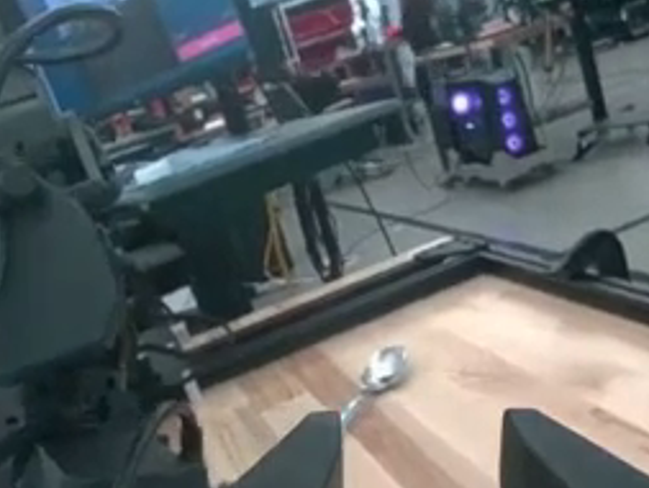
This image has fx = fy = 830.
Q: distance between pixel (x=542, y=332) and pixel (x=365, y=211), in inches?
=> 164.7
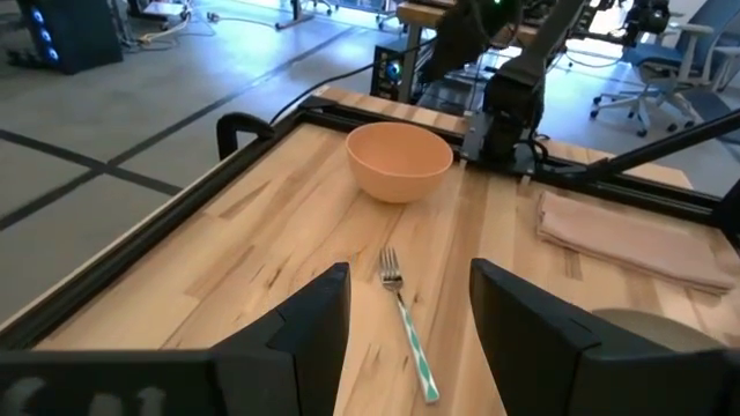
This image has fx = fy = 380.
Q: distance between pixel (x=93, y=290) and pixel (x=466, y=208), in inches?
=> 18.2
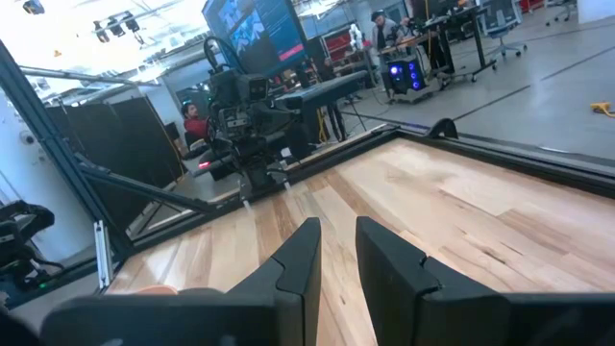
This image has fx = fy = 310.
Q: distance between pixel (x=387, y=241) and pixel (x=103, y=23), in inches?
=> 223.5
